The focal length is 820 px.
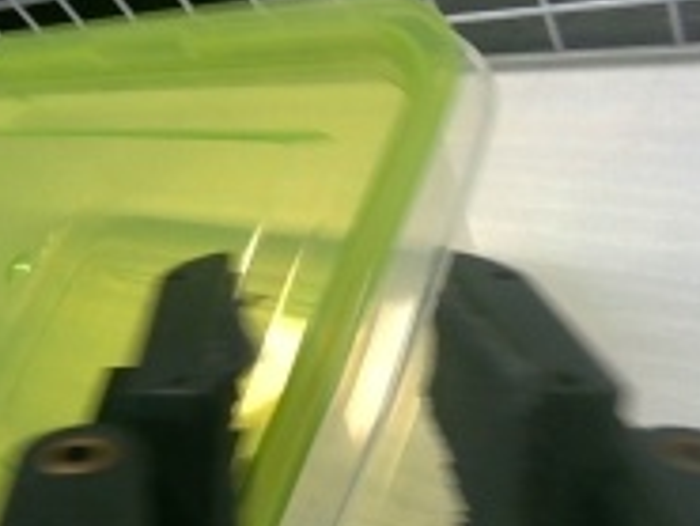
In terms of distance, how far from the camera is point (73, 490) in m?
0.062

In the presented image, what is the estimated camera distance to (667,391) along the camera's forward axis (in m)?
0.317

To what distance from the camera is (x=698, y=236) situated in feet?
1.111

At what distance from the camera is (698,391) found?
313mm

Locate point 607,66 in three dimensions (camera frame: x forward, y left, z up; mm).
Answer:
(408, -121, 94)

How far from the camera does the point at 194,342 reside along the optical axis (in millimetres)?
84

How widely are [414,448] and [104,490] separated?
0.303 metres

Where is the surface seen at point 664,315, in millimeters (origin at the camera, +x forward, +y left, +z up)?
(331, -120, -21)

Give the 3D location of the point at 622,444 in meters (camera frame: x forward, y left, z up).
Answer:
(0.078, -0.025, -0.017)

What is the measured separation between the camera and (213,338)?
85 mm

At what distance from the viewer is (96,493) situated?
61mm

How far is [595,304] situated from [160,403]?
29.6 centimetres

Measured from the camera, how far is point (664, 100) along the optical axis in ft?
1.251

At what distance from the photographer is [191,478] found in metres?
0.075

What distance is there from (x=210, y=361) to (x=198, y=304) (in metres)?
0.015

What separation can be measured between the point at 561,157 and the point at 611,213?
4.3cm

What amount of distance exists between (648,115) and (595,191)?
42 millimetres
